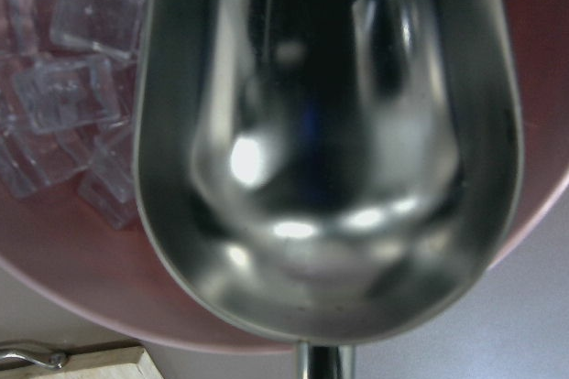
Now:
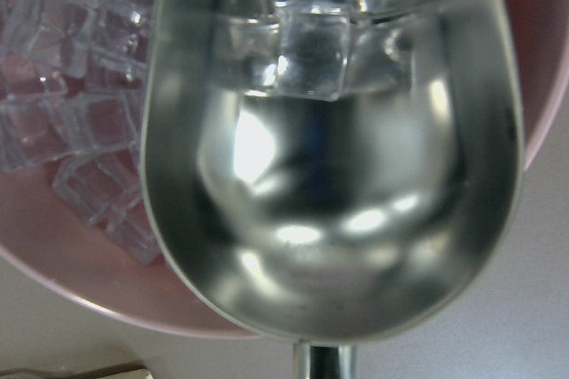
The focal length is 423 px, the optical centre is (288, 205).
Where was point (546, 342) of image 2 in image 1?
[516, 346]
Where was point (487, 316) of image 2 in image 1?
[463, 320]
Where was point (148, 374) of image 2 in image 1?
[144, 352]
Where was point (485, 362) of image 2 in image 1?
[457, 359]
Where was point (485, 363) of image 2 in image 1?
[457, 360]
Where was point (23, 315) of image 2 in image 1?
[27, 294]
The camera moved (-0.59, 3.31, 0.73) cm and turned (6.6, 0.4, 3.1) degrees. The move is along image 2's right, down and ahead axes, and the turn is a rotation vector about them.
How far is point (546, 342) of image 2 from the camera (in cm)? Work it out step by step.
Match in image 1: (516, 346)
Lens distortion: small
Without the rotation = (516, 346) rotated by (-6.6, -0.4, -3.1) degrees = (531, 389)
Disparity in y = 389 - 342 = 47 px
Pixels from centre = 389 - 205 = 184 px
Depth = (focal length × move down - pixels from centre × move ahead) / disparity = (423 × 3.31 - 184 × 0.73) / 47 = (1400.13 - 134.32) / 47 = 1265.81 / 47 = 26.9 cm
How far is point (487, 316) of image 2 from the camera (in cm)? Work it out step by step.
Match in image 1: (463, 320)
Lens distortion: small
Without the rotation = (463, 320) rotated by (-6.6, -0.4, -3.1) degrees = (474, 364)
Disparity in y = 364 - 316 = 48 px
Pixels from centre = 364 - 205 = 159 px
Depth = (focal length × move down - pixels from centre × move ahead) / disparity = (423 × 3.31 - 159 × 0.73) / 48 = (1400.13 - 116.07) / 48 = 1284.06 / 48 = 26.8 cm
